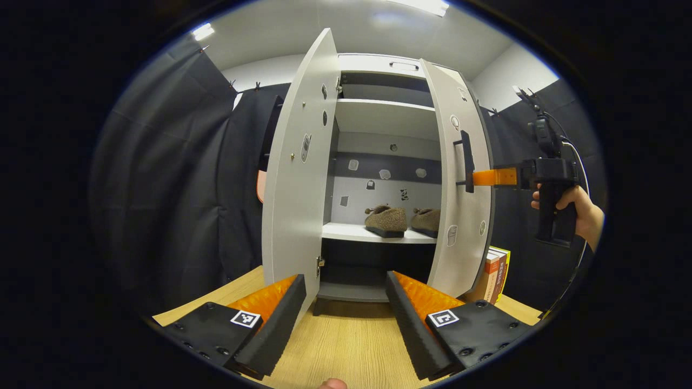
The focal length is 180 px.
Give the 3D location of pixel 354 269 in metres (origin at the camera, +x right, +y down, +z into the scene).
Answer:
(0.042, 0.353, 0.683)

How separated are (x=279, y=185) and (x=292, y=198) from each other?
48 mm

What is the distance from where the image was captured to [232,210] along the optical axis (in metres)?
0.882

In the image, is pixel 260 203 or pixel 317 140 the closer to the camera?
pixel 317 140

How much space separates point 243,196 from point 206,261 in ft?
1.700

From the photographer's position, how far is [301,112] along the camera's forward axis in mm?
231

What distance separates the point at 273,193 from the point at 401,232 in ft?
1.121

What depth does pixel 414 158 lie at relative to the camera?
2.279ft

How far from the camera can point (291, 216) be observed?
23.8cm

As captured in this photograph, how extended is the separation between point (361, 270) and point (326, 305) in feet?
0.748

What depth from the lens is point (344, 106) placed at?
50.0 centimetres

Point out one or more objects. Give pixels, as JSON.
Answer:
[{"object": "wooden table", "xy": [351, 340]}, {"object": "black handle", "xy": [467, 161]}]

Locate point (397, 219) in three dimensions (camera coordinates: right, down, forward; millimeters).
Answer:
(128, 62, 410)

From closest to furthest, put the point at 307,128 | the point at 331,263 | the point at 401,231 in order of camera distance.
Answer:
the point at 307,128 → the point at 401,231 → the point at 331,263

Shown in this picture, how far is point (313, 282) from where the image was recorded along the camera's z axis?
1.256 feet

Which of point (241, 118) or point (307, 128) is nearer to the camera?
point (307, 128)

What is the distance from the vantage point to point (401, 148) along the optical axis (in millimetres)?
698

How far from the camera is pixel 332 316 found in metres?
0.473
